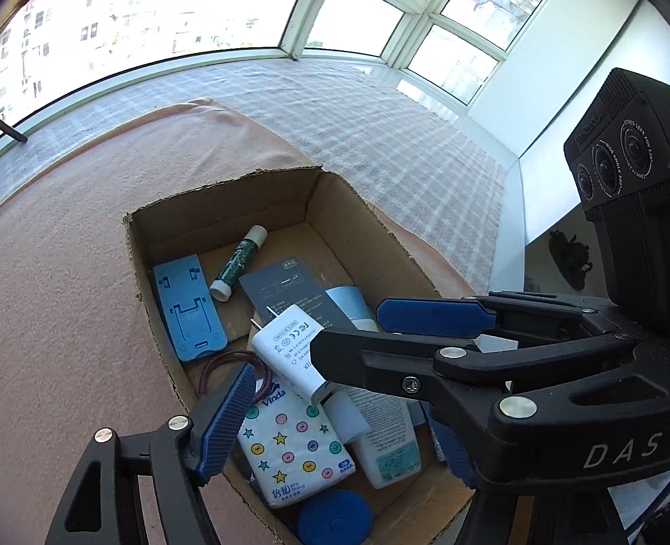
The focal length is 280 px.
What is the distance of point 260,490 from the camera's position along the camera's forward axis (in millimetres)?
113

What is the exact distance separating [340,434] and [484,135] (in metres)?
1.214

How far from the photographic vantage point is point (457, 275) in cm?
32.1

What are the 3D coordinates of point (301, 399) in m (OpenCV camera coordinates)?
(-0.019, 0.073, 0.151)

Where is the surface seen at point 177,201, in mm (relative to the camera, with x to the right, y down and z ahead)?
(-104, -48, 162)

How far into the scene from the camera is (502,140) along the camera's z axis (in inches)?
41.75

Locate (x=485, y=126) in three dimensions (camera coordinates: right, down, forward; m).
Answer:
(0.701, -0.699, 1.070)

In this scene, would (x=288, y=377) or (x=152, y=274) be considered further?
(x=152, y=274)

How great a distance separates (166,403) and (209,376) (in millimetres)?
37

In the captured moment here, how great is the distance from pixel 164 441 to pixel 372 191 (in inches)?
13.67

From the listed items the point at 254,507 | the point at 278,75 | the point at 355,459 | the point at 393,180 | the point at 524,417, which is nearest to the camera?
the point at 524,417

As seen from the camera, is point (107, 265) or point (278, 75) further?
point (278, 75)

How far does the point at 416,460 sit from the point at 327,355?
12.2cm

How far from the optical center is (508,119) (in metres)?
0.985

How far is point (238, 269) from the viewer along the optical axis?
0.196 m

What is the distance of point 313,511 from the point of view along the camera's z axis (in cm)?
12.2

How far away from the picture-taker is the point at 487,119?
104.1 centimetres

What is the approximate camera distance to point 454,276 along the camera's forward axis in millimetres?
316

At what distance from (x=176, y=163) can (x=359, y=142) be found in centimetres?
28.3

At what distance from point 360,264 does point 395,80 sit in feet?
3.320

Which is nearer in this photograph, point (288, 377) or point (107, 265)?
point (288, 377)

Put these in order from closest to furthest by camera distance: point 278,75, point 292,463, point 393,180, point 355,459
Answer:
point 292,463
point 355,459
point 393,180
point 278,75

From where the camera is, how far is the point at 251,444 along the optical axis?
0.126 metres
